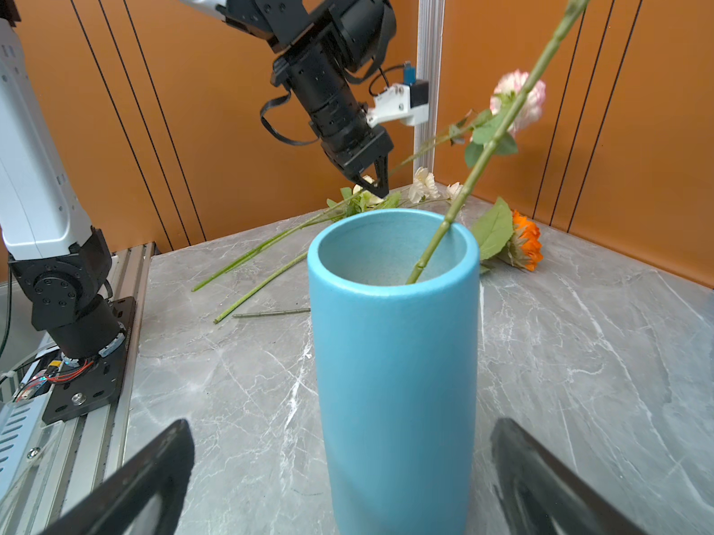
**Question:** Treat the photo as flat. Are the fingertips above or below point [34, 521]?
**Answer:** above

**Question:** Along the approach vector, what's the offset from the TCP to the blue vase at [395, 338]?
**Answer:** approximately 2.2 centimeters

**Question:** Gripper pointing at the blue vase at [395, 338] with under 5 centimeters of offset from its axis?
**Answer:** yes

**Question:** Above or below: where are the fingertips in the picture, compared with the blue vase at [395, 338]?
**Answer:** below

